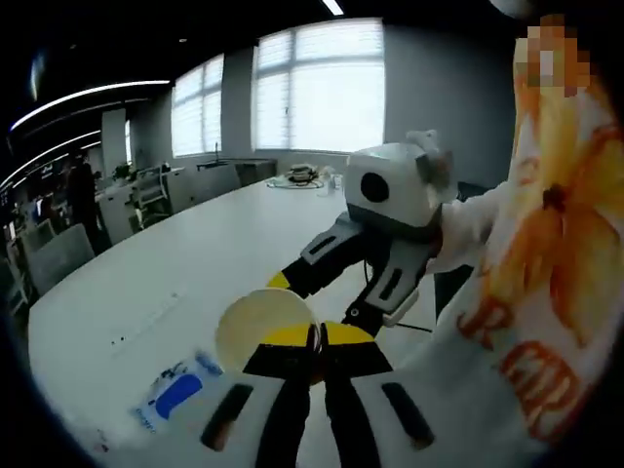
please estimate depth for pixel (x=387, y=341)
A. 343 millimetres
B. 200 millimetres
A.

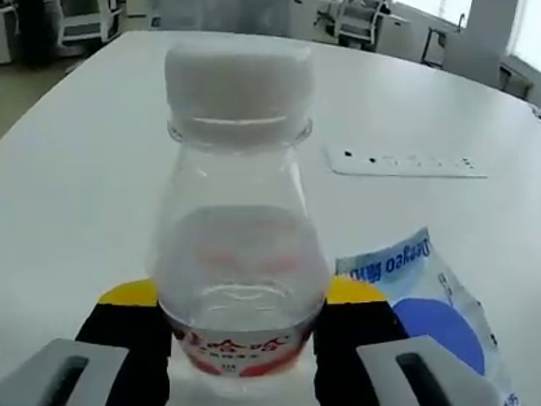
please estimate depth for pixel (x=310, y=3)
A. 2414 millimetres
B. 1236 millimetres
A.

